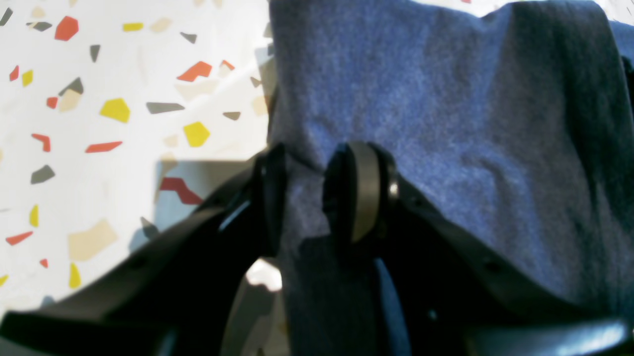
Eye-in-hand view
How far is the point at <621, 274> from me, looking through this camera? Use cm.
Depth: 11.6 cm.
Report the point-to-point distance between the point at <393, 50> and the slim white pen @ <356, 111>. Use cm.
I can't see the slim white pen here.
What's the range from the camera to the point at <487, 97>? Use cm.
Roughly 13.3 cm from the viewpoint.
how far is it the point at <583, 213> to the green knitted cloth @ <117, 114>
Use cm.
I can't spot any green knitted cloth.
